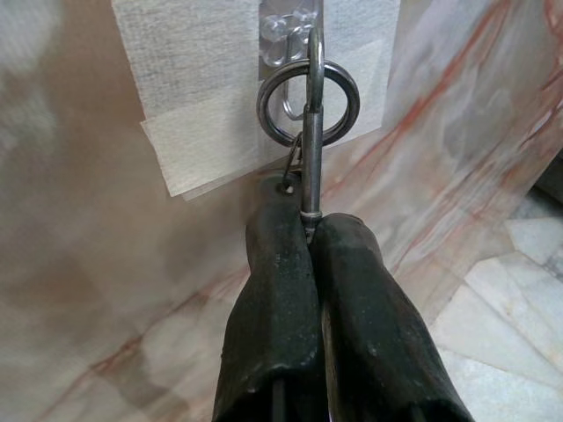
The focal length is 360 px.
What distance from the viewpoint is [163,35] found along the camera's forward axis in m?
0.082

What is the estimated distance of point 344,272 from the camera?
0.070 metres

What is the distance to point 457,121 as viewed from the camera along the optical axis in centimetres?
21.3

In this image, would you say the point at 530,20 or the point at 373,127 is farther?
the point at 530,20

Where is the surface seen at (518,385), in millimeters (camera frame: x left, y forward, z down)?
(-596, 902, 439)

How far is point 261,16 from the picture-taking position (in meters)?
0.093

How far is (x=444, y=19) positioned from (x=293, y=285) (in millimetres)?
132

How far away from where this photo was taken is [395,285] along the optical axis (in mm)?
70

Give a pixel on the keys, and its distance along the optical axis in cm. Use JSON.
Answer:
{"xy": [307, 114], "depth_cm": 9.6}

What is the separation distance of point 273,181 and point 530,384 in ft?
3.606

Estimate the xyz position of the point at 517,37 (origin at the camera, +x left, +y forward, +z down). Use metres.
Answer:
(-0.124, 0.188, -0.092)

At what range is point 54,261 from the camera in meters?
0.106

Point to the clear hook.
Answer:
[283,40]

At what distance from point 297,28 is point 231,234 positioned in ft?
0.267

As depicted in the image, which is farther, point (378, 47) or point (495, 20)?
point (495, 20)

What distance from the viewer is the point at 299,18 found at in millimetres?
100

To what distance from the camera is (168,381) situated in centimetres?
21.2

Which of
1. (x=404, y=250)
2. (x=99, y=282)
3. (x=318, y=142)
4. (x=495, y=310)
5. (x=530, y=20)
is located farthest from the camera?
(x=495, y=310)

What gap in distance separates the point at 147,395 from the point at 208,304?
0.079 m
